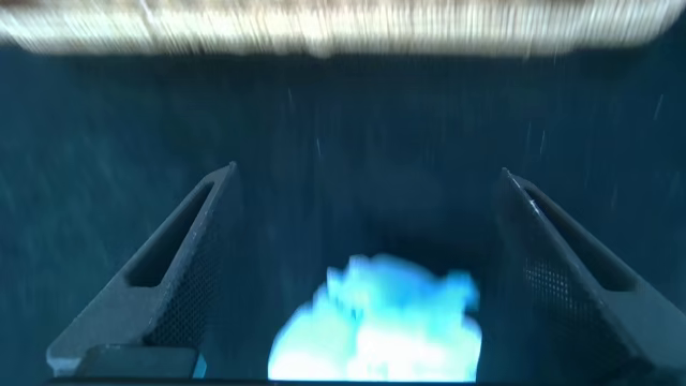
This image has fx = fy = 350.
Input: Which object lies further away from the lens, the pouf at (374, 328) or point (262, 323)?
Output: Point (262, 323)
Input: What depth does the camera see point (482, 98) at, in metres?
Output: 0.25 m
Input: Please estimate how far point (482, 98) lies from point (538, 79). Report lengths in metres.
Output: 0.04 m
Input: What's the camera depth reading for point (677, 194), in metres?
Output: 0.27 m
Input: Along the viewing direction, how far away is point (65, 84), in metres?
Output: 0.24 m
